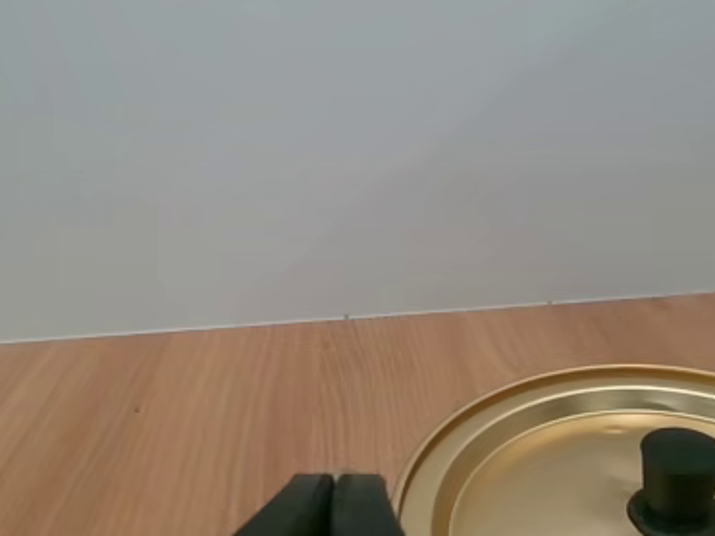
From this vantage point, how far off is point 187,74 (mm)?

It's roughly 441 millimetres from the lens.

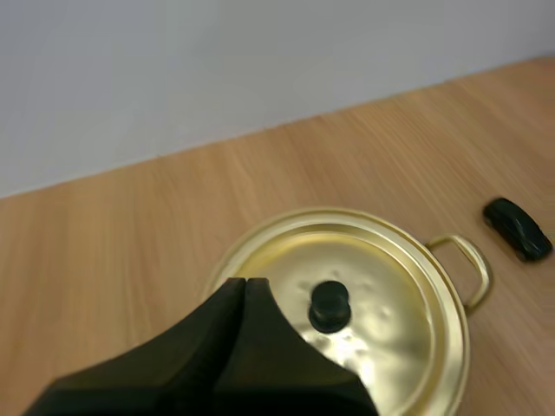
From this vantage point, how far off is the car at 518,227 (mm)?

It's roughly 310 millimetres from the lens.

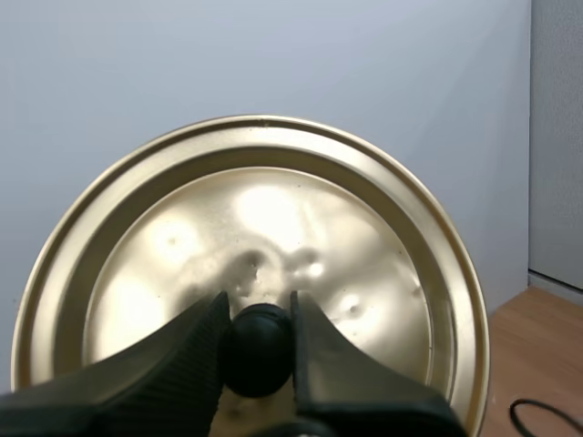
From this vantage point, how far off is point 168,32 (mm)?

It's roughly 361 millimetres from the lens.

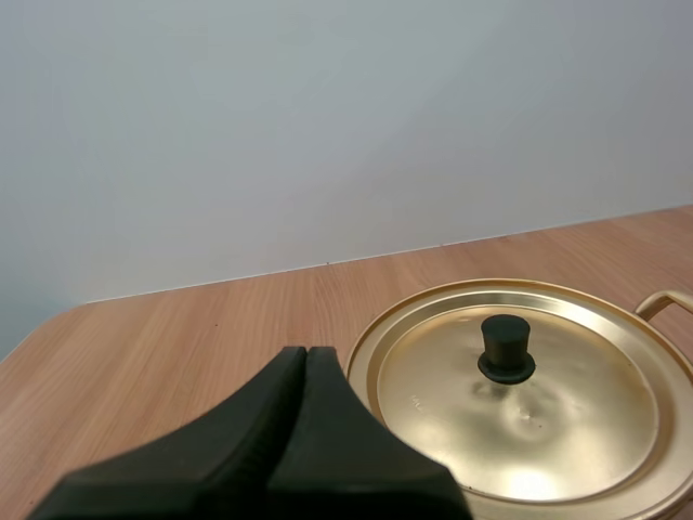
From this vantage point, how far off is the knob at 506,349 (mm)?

It's roughly 202 millimetres from the lens.

